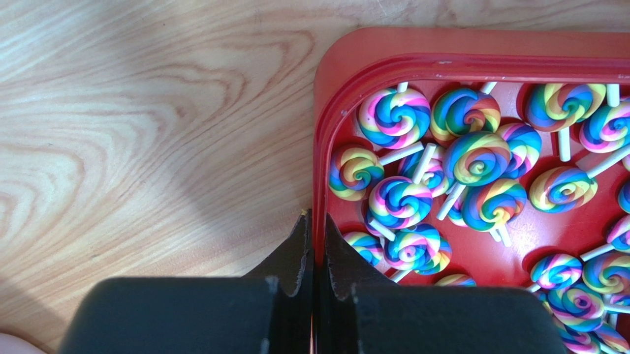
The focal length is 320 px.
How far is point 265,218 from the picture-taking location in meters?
0.154

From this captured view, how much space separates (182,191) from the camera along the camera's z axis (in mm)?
138

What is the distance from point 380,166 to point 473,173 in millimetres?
38

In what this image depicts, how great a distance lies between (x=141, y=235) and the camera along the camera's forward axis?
0.145 m

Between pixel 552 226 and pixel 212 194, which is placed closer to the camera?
pixel 212 194

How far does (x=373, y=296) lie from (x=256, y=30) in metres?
0.107

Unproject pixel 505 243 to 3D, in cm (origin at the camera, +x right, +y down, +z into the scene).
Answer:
(9.8, 3.4, 16.8)

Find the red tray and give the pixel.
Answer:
[443, 44]

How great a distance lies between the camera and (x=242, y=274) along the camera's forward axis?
16.9 centimetres

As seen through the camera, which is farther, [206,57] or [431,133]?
[431,133]

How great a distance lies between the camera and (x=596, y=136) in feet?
0.436

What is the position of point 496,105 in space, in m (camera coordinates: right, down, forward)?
(0.070, -0.030, 0.125)

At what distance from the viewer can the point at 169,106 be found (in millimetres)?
120

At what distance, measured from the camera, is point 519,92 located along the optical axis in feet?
0.415

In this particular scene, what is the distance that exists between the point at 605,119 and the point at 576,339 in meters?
0.128

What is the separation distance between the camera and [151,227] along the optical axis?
0.472 ft

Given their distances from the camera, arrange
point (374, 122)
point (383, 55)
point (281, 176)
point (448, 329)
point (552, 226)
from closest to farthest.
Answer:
point (448, 329) → point (383, 55) → point (374, 122) → point (281, 176) → point (552, 226)

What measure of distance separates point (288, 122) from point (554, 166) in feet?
0.405
